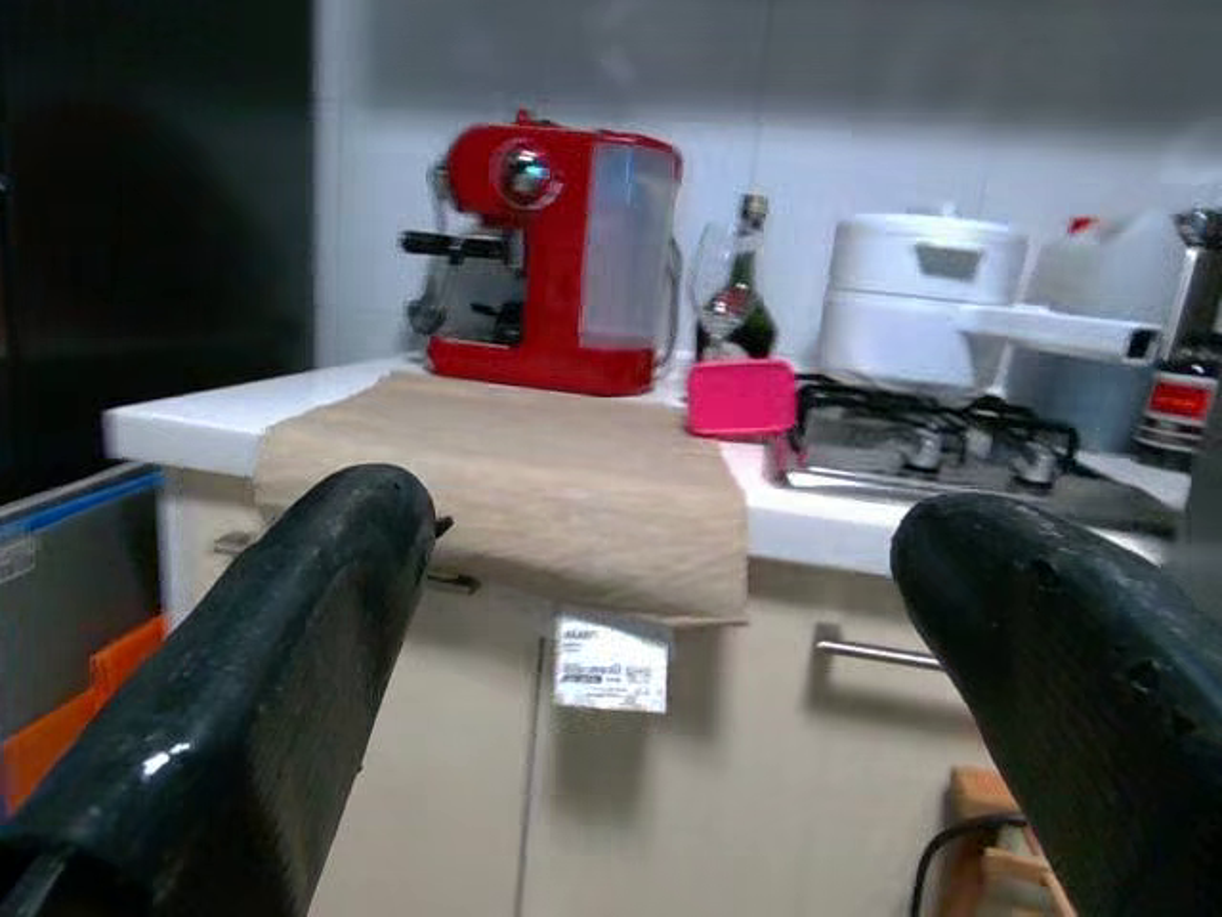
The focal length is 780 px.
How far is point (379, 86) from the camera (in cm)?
96.5
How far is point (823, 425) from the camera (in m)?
0.649
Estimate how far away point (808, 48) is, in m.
0.875
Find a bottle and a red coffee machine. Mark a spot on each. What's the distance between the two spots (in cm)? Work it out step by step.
Bottle: at (753, 339), depth ~ 84.8 cm
Red coffee machine: at (575, 205), depth ~ 76.6 cm
Offset in the image plane ~ 22.6 cm
Depth offset = 84.8 - 76.6 = 8.2 cm
Straight-line distance = sqrt(offset in the image plane**2 + depth offset**2) = sqrt(22.6**2 + 8.2**2) = 24.0 cm
